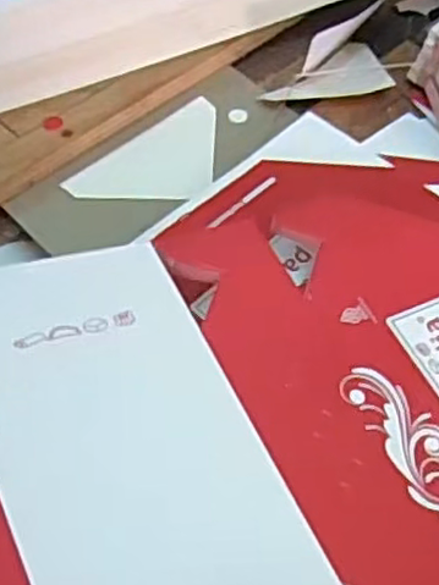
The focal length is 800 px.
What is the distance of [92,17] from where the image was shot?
0.578 m

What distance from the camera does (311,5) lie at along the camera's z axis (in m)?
0.624

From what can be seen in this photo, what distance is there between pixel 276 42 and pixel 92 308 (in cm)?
34.1

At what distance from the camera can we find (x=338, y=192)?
51.4cm

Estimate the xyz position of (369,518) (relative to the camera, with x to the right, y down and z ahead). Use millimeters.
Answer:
(69, 104, 362)

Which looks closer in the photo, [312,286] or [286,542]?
[286,542]

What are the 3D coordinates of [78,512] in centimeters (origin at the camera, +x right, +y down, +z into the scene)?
(-5.8, 9.2, 33.2)

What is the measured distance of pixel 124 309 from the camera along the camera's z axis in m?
0.405

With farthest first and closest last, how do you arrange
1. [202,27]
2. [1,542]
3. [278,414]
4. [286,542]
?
[202,27]
[278,414]
[286,542]
[1,542]

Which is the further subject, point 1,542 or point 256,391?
point 256,391

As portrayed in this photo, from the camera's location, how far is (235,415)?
38.2cm

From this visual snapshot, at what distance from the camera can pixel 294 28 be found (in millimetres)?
647

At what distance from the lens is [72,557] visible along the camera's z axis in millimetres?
318

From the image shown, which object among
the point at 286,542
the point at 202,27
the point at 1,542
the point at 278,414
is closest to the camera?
the point at 1,542

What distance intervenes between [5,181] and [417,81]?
1.042ft

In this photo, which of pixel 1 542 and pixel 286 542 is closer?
pixel 1 542

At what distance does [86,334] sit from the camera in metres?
0.390

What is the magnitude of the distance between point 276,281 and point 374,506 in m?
0.136

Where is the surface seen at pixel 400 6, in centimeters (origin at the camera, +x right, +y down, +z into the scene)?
(16.0, -25.3, 70.7)

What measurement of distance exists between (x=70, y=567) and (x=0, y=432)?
0.215 feet

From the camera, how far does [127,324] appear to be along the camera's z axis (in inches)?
15.79

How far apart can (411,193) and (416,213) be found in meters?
0.027

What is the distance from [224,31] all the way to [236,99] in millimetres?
53
